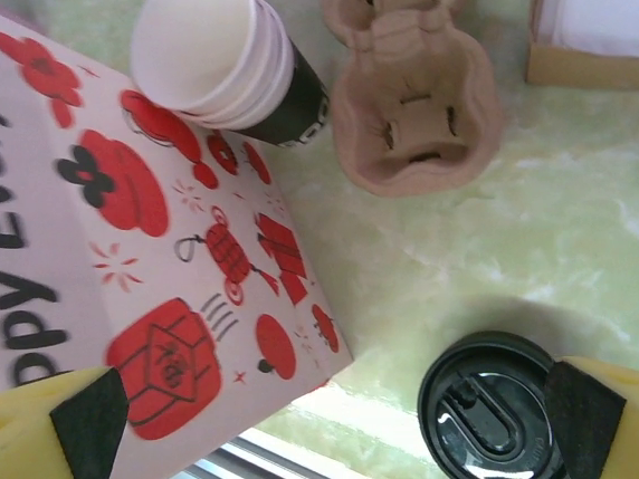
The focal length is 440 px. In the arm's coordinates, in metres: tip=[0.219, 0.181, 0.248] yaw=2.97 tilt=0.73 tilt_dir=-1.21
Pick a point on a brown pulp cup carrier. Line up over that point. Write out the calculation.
Brown pulp cup carrier: pixel (417, 114)
Going straight down, the gripper lands at: (475, 315)
Gap right in the image ≈ -0.026 m
Gap up in the image ≈ 0.145 m
Image right, in the arm's axes = (cos(yaw), sin(yaw)) = (cos(2.97), sin(2.97)) = (-0.985, 0.171)
Image up, in the arm's axes = (-sin(yaw), cos(yaw)) = (-0.171, -0.985)
Move = gap right × image right + gap up × image up = -0.026 × (-0.985, 0.171) + 0.145 × (-0.171, -0.985) = (0.001, -0.147) m
Target = tip + move = (0.219, 0.181) + (0.001, -0.147) = (0.220, 0.034) m
Length of the move = √(0.001² + (-0.147)²) = 0.147 m
Lined up already (within 0.02 m)? 0.147 ≥ 0.02, so no
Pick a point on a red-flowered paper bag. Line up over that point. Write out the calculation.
Red-flowered paper bag: pixel (134, 248)
Going straight down, the gripper lands at: (475, 315)
Gap right in the image ≈ -0.109 m
Gap up in the image ≈ 0.039 m
Image right, in the arm's axes = (cos(yaw), sin(yaw)) = (cos(2.97), sin(2.97)) = (-0.985, 0.171)
Image up, in the arm's axes = (-sin(yaw), cos(yaw)) = (-0.171, -0.985)
Move = gap right × image right + gap up × image up = -0.109 × (-0.985, 0.171) + 0.039 × (-0.171, -0.985) = (0.101, -0.057) m
Target = tip + move = (0.219, 0.181) + (0.101, -0.057) = (0.320, 0.124) m
Length of the move = √(0.101² + (-0.057)²) = 0.116 m
Lined up already (within 0.02 m)? 0.116 ≥ 0.02, so no
